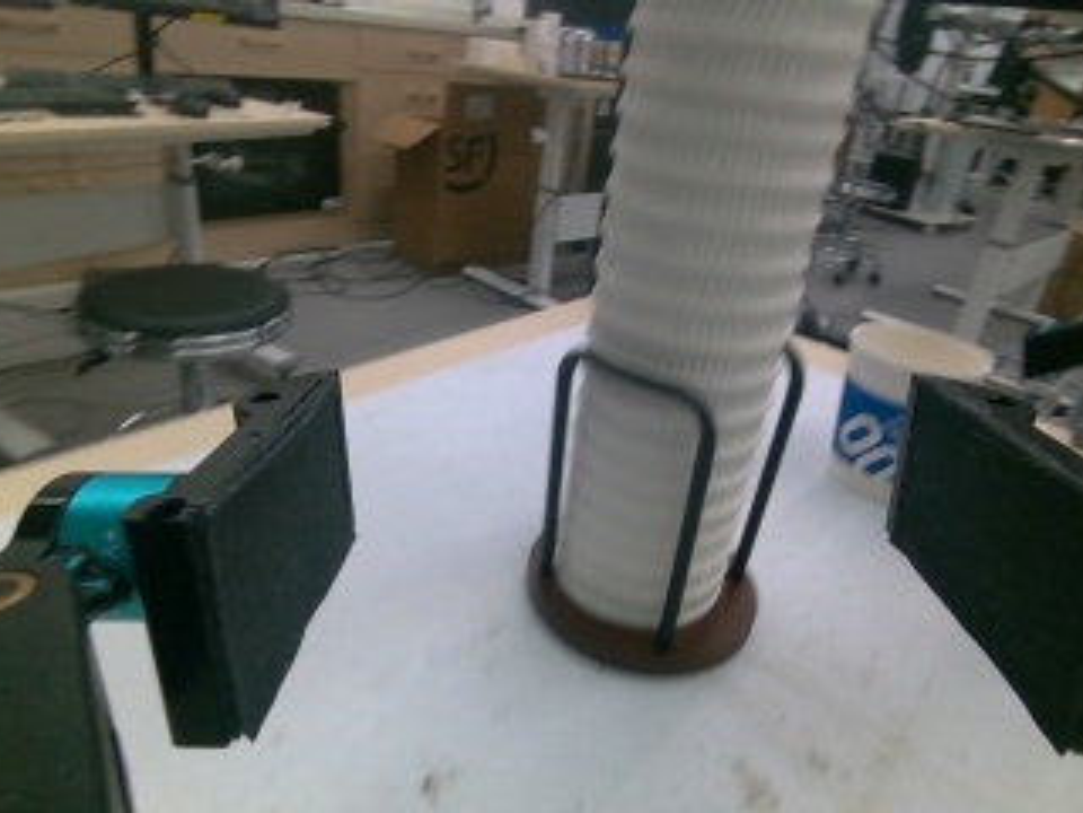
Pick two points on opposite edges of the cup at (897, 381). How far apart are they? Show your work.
Actual size ≈ 10.4 cm
Edge pixels: (831, 465), (936, 332)
Apparent size = √((936 - 831)² + (465 - 332)²) = 169 px
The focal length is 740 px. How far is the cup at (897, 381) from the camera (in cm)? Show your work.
Distance = focal length · actual size / apparent size = 740 · 10.4 / 169 = 45.5 cm
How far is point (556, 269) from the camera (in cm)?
258.3
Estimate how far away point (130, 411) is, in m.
1.626
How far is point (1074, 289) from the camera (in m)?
2.975
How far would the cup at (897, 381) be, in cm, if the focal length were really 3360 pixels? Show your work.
Distance = focal length · actual size / apparent size = 3360 · 10.4 / 169 = 206.8 cm
